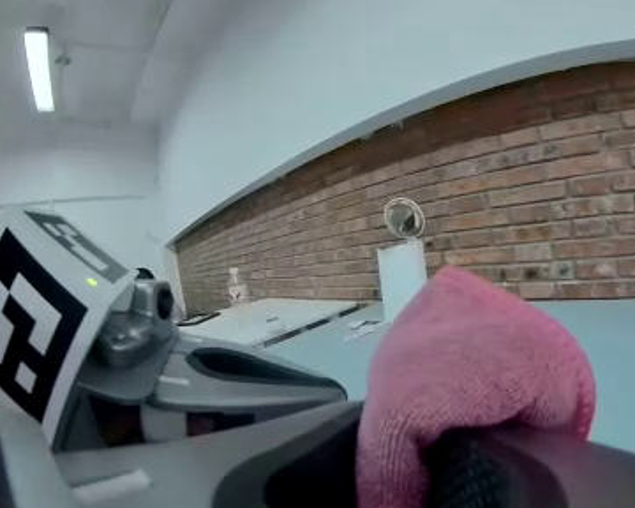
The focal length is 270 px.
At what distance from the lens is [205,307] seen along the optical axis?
2925 millimetres

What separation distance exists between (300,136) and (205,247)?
1894mm

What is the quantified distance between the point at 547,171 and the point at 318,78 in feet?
3.155

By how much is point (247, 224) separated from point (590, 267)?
1.888 meters

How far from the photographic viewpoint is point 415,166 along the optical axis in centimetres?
88.3

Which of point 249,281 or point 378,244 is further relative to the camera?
point 249,281

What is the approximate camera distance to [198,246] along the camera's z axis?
9.460 ft

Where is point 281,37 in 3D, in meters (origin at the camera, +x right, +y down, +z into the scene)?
(-0.258, -1.143, 1.262)

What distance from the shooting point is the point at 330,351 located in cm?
59.1

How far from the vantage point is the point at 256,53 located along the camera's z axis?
1.459 metres

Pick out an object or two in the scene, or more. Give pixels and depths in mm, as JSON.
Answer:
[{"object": "cloth", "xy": [475, 357], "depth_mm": 65}]

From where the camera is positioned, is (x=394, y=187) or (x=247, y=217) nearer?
(x=394, y=187)

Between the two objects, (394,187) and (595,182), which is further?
(394,187)

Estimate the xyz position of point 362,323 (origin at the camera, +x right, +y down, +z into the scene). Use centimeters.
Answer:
(12.4, 20.1, 74.5)

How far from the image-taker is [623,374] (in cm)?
18.4

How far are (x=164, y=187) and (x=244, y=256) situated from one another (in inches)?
84.88

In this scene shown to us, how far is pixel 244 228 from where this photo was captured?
195.8 cm

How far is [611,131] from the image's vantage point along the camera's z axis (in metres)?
0.391
